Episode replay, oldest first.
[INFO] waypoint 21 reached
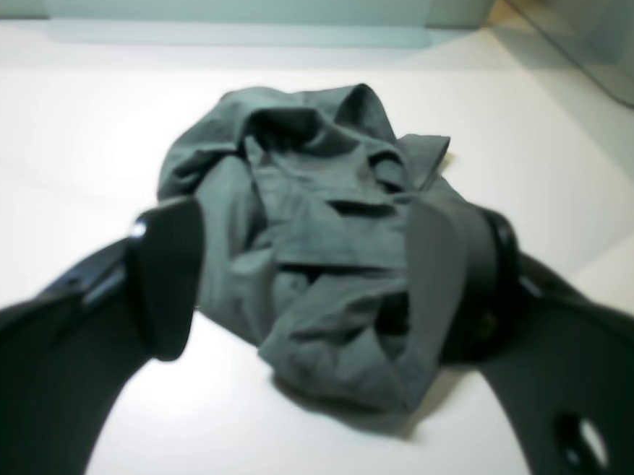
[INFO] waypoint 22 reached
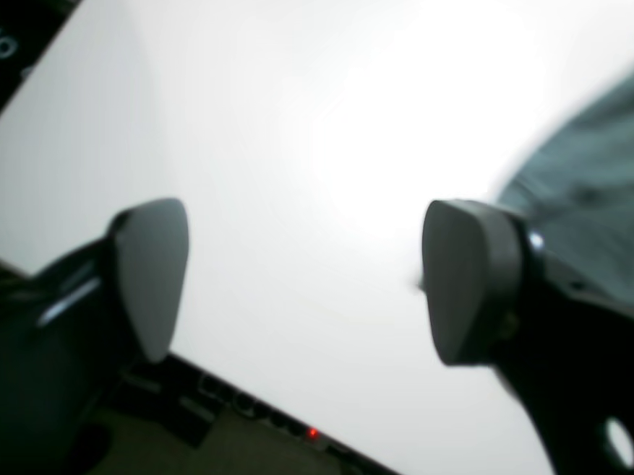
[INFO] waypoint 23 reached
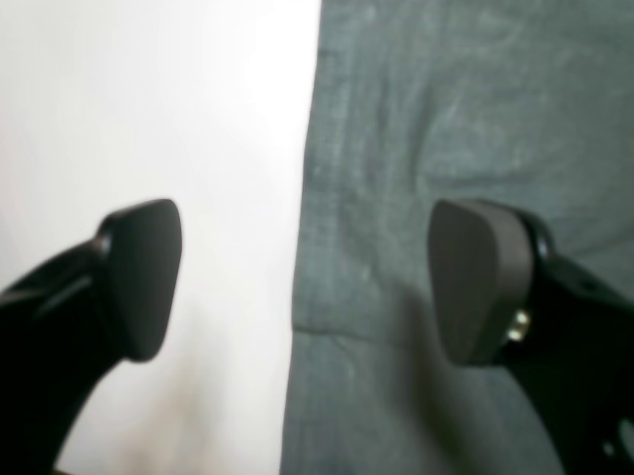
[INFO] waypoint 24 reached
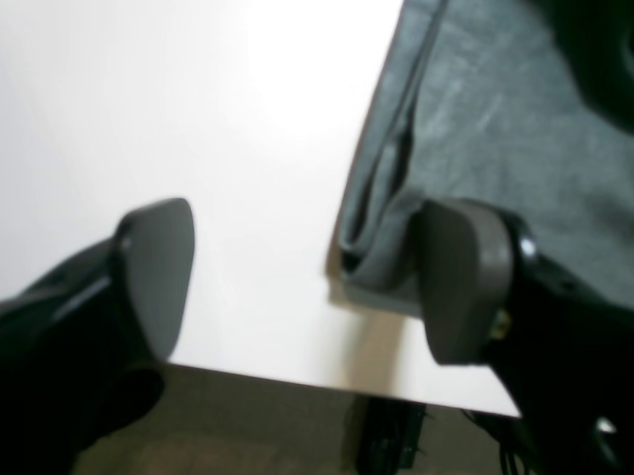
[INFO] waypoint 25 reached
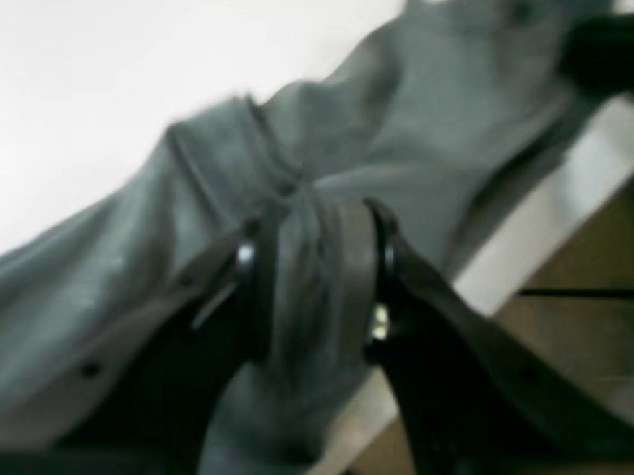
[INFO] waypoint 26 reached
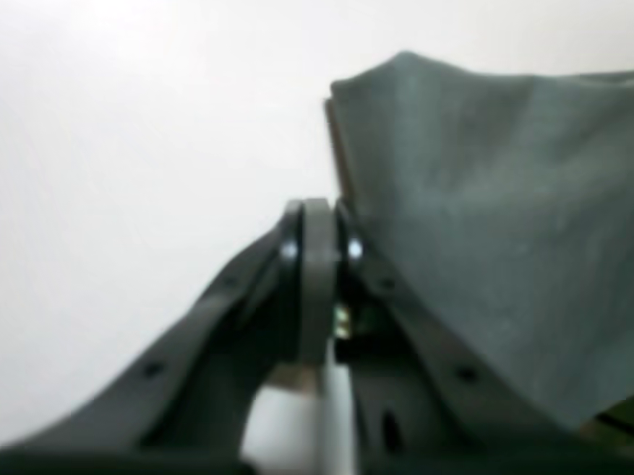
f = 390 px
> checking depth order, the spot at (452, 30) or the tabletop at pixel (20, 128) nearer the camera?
The tabletop at pixel (20, 128)
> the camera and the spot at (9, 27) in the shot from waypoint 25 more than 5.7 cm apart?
Yes
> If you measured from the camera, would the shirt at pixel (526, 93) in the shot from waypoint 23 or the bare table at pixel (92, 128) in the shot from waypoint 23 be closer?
The shirt
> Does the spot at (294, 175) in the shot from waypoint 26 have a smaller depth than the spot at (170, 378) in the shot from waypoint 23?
Yes
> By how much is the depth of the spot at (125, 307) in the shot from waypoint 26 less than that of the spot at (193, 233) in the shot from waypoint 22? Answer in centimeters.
12.9 cm
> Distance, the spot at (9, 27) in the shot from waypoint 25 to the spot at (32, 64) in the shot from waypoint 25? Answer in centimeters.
1.4 cm
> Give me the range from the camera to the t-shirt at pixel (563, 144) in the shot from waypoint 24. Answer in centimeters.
12.7 cm
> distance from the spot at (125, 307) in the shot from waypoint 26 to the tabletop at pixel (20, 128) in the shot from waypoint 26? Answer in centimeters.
4.8 cm
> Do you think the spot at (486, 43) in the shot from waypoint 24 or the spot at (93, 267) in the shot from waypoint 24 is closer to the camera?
The spot at (93, 267) in the shot from waypoint 24
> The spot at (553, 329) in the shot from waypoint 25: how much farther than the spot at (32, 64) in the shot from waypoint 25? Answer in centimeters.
113.1 cm
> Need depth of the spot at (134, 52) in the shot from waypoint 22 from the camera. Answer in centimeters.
24.8 cm
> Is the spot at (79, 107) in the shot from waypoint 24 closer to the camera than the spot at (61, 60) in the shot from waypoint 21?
Yes
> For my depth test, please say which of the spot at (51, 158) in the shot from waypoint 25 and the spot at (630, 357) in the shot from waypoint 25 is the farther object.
The spot at (630, 357) in the shot from waypoint 25
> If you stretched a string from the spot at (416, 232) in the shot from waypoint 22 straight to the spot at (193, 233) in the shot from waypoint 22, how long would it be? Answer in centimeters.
13.3 cm
